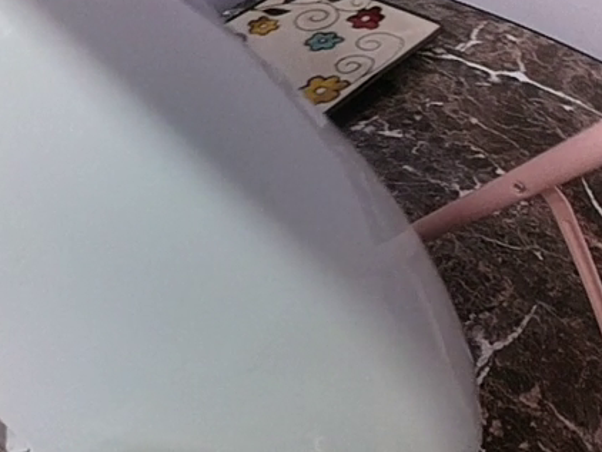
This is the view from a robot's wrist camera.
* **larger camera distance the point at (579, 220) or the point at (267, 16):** The point at (267, 16).
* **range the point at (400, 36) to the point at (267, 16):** 15.9 cm.
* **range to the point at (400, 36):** 46.0 cm.
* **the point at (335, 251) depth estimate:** 7.4 cm.
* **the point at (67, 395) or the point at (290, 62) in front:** The point at (67, 395).
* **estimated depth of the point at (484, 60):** 44.1 cm.
